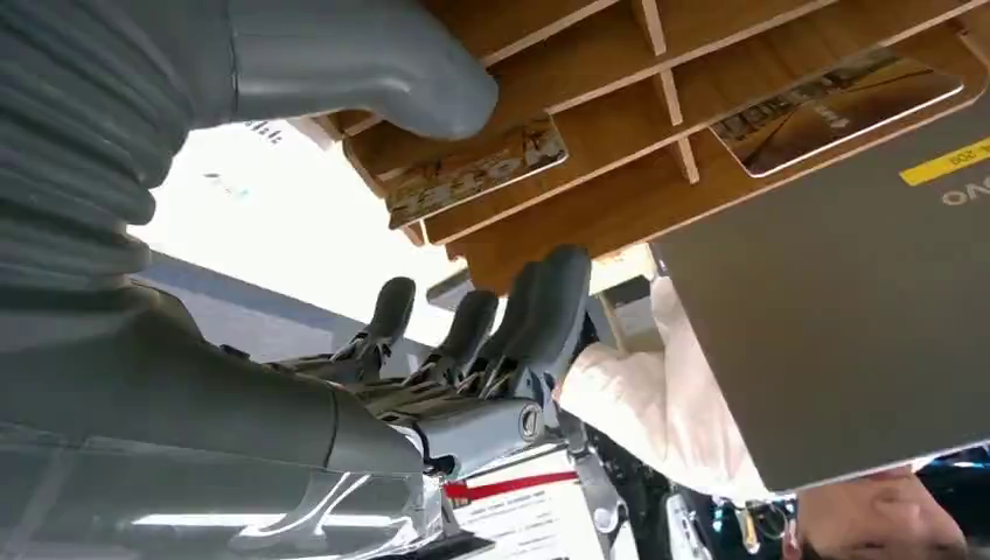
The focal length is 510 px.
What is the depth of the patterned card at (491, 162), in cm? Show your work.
Real span ≈ 5.9 cm
Opposite edges: (386, 205), (561, 135)
Span in pixels = √((561 - 386)² + (205 - 135)²) = 188 px
Depth = focal length × real span / span in pixels = 510 × 5.9 / 188 = 16.0 cm
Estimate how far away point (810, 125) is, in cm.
15.1
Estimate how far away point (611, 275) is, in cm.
60.5
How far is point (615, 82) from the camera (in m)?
0.15
